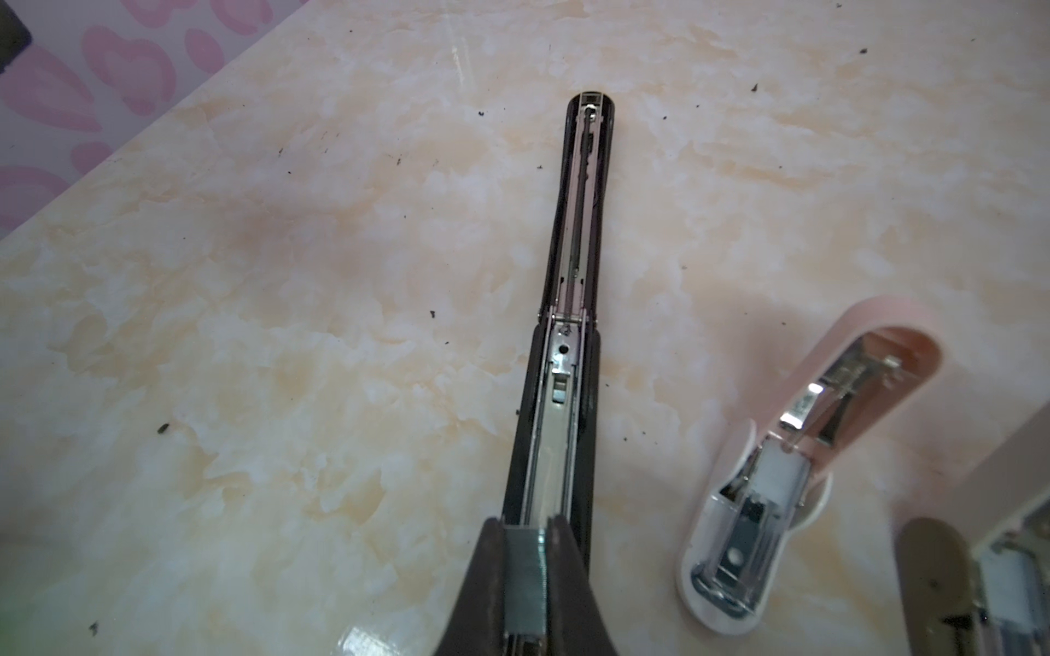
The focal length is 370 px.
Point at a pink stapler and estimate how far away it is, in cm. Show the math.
Location: (873, 361)
Edge pixels: (686, 605), (904, 298)
Apparent size = sqrt((904 - 686)^2 + (605 - 298)^2) = 377 px
Real size ≈ 11.0 cm
Depth = focal length * real size / apparent size = 370 * 11.0 / 377 = 10.8 cm
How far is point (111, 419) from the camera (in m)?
0.19
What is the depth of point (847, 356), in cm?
10.4
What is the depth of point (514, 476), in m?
0.13
